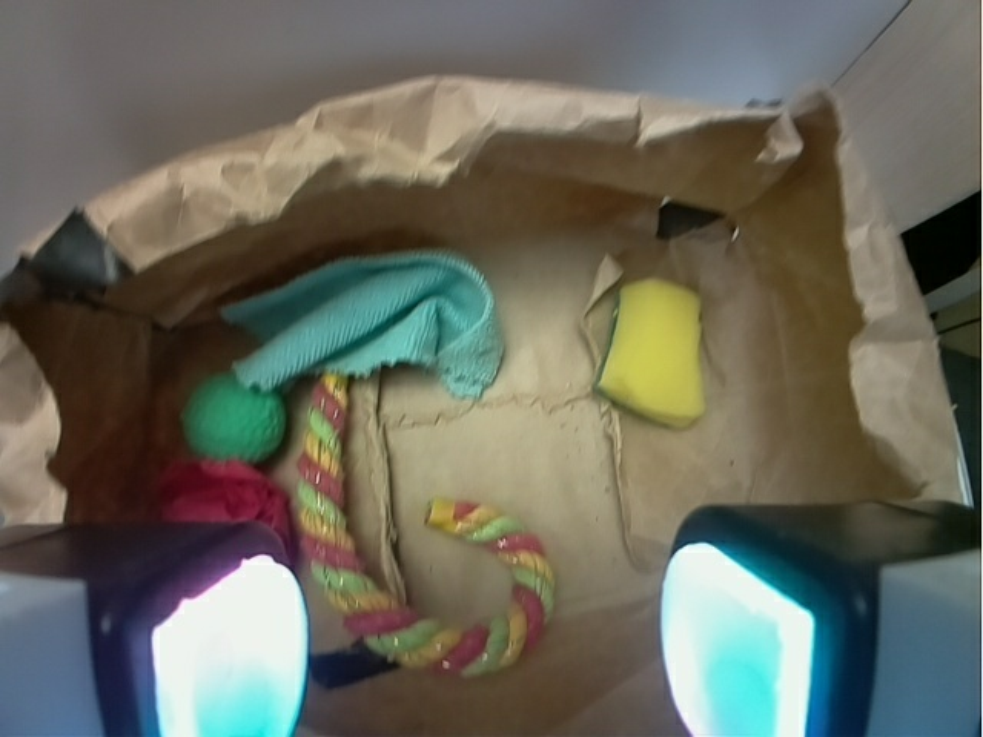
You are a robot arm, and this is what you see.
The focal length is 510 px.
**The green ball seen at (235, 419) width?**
4.0 centimeters.

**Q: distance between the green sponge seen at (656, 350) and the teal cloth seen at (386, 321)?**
11.5 centimeters.

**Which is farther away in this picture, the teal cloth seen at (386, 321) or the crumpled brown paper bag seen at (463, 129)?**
The teal cloth.

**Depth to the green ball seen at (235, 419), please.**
20.0 centimeters.

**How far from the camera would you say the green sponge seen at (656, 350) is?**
21.1 centimeters.

